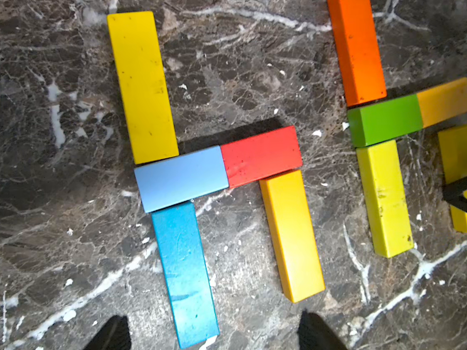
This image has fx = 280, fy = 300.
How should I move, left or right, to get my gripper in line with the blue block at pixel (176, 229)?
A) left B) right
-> A
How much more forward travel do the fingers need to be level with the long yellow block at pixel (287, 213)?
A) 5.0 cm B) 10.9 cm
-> B
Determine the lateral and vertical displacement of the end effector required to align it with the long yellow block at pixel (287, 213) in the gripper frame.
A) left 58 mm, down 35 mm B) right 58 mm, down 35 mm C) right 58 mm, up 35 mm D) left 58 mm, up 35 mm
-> B
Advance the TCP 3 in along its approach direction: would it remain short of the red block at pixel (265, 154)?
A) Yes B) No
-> A
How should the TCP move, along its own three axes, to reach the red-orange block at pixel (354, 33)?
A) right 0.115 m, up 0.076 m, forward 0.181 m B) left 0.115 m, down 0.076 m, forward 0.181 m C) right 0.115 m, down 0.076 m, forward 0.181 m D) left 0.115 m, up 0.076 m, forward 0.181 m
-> A
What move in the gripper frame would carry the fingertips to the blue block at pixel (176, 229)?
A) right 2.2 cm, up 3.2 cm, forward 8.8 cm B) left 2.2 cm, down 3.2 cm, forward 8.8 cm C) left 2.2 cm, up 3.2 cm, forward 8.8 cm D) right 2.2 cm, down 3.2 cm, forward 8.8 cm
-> B
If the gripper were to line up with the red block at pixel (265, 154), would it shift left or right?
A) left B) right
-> B
